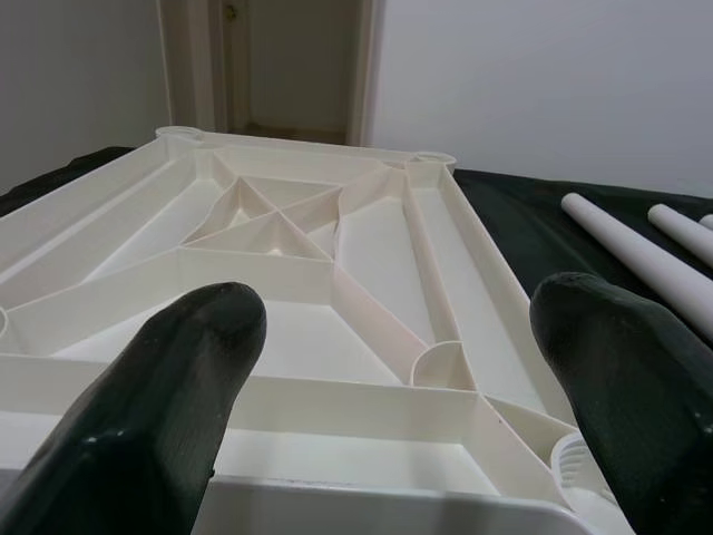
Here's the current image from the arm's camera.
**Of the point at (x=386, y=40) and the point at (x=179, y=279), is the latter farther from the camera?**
no

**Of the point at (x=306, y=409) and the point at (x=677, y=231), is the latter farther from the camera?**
yes

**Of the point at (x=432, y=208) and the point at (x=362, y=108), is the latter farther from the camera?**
yes

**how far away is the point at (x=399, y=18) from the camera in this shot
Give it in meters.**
0.599 metres

